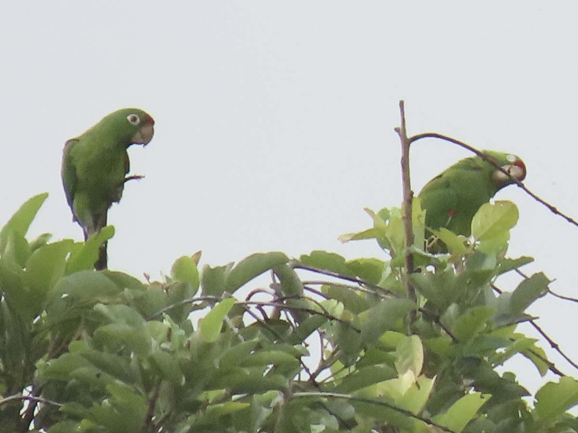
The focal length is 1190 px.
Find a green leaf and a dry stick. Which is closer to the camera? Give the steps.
Green leaf: at (45, 268), depth ≈ 163.6 cm
Dry stick: at (407, 210), depth ≈ 180.9 cm
Depths: 163.6 < 180.9
Answer: green leaf
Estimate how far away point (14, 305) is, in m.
1.640
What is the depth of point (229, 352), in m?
1.574
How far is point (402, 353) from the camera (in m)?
1.704
